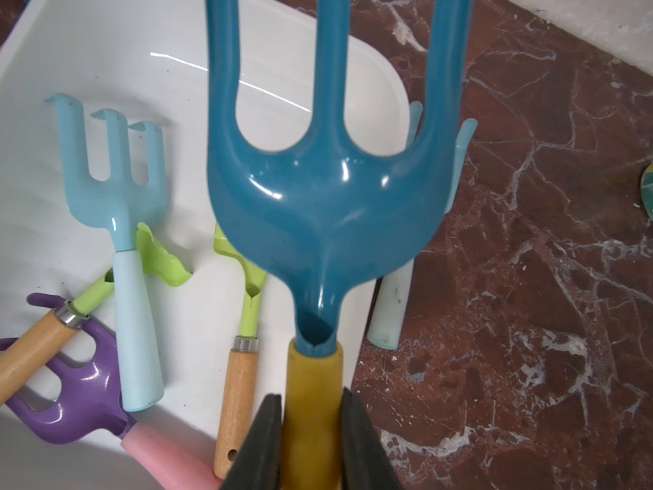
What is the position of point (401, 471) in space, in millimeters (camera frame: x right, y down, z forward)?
(62, 177, 237)

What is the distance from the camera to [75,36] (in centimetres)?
17.9

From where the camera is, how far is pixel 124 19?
20.0 cm

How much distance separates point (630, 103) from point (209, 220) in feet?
1.614

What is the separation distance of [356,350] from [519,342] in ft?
0.659

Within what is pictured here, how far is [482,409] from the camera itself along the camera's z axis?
0.261m

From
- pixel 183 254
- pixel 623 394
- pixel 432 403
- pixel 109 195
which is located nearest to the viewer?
pixel 109 195

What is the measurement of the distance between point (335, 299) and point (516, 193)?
11.83 inches

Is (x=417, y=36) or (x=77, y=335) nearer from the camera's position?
(x=77, y=335)

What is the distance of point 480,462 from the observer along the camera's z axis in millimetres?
254

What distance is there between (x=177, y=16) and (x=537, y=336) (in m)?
0.410

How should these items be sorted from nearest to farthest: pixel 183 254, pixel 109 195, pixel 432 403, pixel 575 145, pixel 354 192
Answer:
1. pixel 354 192
2. pixel 109 195
3. pixel 183 254
4. pixel 432 403
5. pixel 575 145

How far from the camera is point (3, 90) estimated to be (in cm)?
15.1

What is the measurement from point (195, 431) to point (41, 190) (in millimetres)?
198

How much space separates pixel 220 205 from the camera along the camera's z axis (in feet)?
0.262

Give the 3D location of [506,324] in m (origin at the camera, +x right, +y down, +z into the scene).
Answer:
(0.172, 0.071, 0.278)

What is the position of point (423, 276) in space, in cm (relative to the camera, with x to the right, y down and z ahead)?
(8.9, 2.7, 26.7)

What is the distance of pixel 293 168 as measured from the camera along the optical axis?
3.09 inches

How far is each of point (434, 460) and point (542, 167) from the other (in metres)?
0.294

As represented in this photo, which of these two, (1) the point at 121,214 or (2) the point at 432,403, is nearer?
(1) the point at 121,214

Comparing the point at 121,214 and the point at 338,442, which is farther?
the point at 121,214

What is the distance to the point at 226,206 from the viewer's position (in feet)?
0.260

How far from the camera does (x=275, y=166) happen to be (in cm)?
7.8
